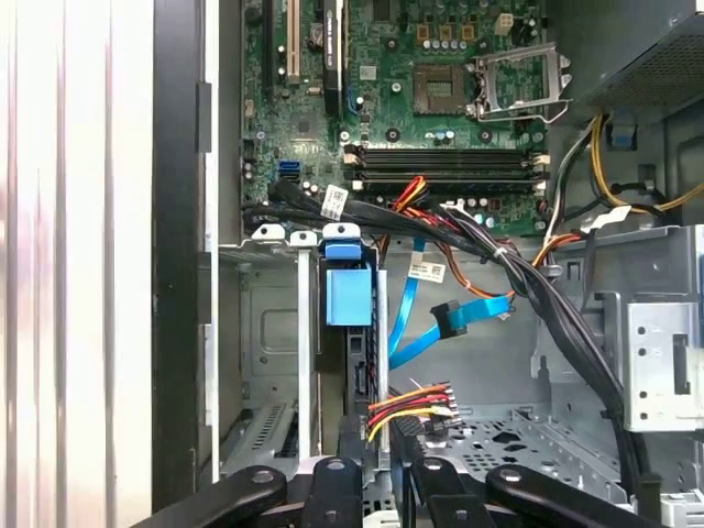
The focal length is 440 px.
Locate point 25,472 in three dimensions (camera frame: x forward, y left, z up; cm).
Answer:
(35.1, 26.3, -16.6)

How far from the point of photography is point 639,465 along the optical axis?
22.1 centimetres

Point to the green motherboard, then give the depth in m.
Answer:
(440, 110), 0.349 m

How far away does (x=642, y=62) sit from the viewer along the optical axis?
260 millimetres

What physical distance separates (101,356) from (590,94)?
424 millimetres

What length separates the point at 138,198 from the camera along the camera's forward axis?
35.9 cm

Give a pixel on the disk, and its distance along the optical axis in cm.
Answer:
(349,297), 20.4 cm

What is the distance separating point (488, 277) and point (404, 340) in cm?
8.6

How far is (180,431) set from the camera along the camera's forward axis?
0.603 feet

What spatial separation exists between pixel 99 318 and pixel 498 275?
0.329 meters

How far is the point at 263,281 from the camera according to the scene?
357mm

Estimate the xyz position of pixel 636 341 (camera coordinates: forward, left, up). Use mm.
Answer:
(204, -135, -34)

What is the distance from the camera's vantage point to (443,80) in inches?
13.80

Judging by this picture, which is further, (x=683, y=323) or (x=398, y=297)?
(x=398, y=297)

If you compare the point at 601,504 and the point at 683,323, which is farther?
the point at 683,323

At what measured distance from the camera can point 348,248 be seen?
19.9cm

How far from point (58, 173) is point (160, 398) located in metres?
0.272

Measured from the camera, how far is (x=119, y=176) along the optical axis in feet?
1.177
